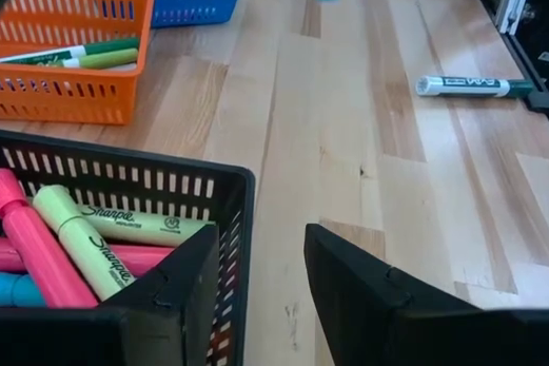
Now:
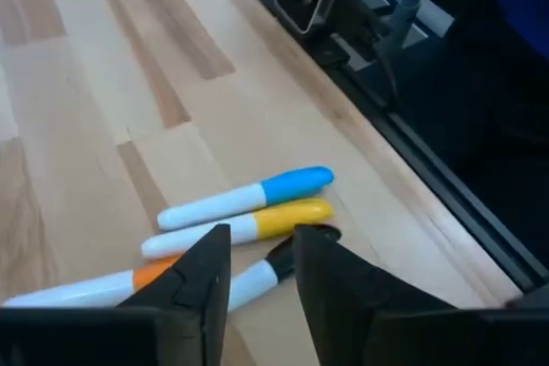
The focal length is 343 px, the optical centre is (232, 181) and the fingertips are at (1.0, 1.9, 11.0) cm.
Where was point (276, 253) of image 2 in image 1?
out of view
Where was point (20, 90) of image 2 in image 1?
[388, 194]
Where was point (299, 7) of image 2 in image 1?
out of view
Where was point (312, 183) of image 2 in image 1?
out of view
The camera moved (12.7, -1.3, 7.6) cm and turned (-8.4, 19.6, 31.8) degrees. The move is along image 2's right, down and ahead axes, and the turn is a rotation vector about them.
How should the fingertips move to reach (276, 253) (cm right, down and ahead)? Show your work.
Same point in image 1: out of view, so can't triangulate
Estimated depth ~ 14.9 cm
Right of the camera = (x - centre x) * depth / focal length = (276 - 232) * 14.9 / 343 = 1.9 cm
Down from the camera = (y - centre y) * depth / focal length = (253 - 181) * 14.9 / 343 = 3.1 cm
Offset = (right, down, depth) - fingertips = (1.9, 3.1, 14.9) - (1.0, 1.9, 11.0) = (0.9, 1.2, 3.9) cm
Between the fingers? no
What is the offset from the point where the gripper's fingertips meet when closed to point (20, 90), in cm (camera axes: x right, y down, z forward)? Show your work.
Same point in image 1: (388, 194)
Lens distortion: small
Corrected for the turn = (388, 194) rotated by (8.4, -19.6, -31.8) degrees = (240, 98)
Disparity in x = 240 - 20 = 220 px
Pixels from centre = 240 - 232 = 8 px
Depth = (focal length * move right - pixels from centre * move ahead) / disparity = (343 * 12.7 - 8 * 7.6) / 220 = (4356.1 - 60.8) / 220 = 4295.3 / 220 = 19.5 cm
Right of the camera ~ -12.2 cm
Down from the camera ~ -5.3 cm
Offset = (right, down, depth) - fingertips = (-12.2, -5.3, 19.5) - (1.0, 1.9, 11.0) = (-13.2, -7.2, 8.5) cm
Between the fingers? no
